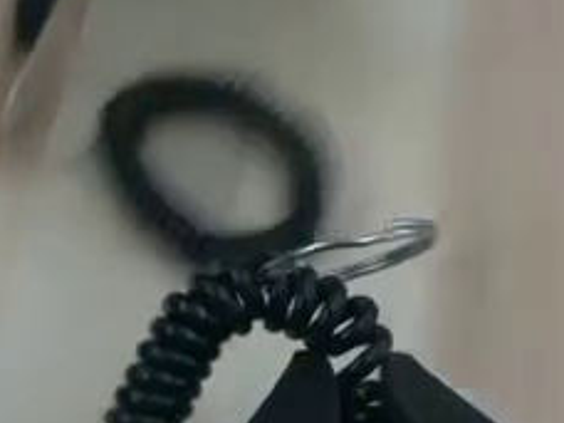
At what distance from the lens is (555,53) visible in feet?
0.626

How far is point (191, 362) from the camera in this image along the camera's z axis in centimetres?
11.0

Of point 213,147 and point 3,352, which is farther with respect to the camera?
point 213,147

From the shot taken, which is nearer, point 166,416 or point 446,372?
point 166,416

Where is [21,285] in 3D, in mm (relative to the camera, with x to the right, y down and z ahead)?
(-52, 15, 158)

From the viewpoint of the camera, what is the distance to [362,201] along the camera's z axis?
171 mm

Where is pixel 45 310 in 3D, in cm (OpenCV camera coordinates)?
(-4.6, 1.9, 15.7)

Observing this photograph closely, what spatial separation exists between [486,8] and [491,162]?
0.042 metres

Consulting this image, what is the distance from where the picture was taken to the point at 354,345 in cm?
10.3

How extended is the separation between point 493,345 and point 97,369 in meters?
0.077

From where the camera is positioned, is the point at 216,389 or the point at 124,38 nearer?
the point at 216,389

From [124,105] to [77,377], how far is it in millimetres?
61

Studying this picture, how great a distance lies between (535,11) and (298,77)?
62 millimetres

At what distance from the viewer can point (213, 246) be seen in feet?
0.536

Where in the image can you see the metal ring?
(377, 251)

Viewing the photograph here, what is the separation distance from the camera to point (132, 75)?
182mm

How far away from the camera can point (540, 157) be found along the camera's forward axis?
0.584ft

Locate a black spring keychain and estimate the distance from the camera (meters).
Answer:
(154,397), 0.111 meters

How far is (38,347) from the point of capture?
0.503 ft
